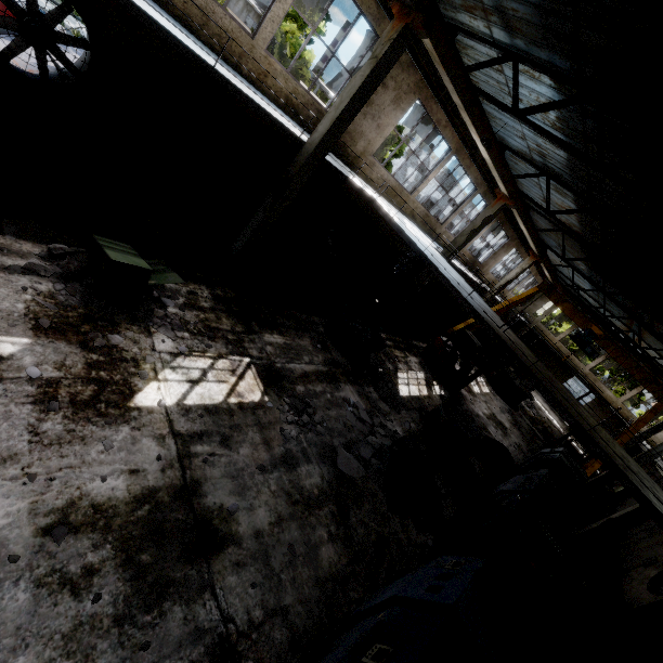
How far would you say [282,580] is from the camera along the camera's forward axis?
521 cm

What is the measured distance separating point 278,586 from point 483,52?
49.9ft

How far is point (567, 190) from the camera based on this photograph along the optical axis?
1516 cm

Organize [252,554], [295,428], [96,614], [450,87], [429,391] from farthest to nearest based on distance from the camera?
[429,391]
[450,87]
[295,428]
[252,554]
[96,614]

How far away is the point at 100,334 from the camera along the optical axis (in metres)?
5.98

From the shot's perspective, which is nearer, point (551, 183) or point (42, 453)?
point (42, 453)

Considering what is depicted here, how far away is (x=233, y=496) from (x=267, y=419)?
185 cm

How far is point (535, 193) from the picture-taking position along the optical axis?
19.1 m

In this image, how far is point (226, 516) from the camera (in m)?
5.31

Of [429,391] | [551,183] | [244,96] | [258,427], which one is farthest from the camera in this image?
[551,183]

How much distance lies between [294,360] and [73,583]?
247 inches

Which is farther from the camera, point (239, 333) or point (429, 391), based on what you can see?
point (429, 391)

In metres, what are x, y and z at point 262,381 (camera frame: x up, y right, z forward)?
(-1.16, -1.58, 7.97)

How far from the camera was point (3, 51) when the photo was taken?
25.0 ft

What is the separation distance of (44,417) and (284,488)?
12.5ft

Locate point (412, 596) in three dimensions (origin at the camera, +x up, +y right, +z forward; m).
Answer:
(-3.76, 1.14, 4.93)

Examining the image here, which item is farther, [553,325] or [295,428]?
[553,325]

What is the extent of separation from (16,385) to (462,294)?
9863 mm

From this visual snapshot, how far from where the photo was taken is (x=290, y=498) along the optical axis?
20.7 feet

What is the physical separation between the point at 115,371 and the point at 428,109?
47.3 ft

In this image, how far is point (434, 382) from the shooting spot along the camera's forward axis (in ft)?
52.7

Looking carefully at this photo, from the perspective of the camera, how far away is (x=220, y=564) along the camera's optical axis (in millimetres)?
4792

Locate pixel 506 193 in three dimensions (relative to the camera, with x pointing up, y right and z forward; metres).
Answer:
(6.17, 7.83, 15.37)
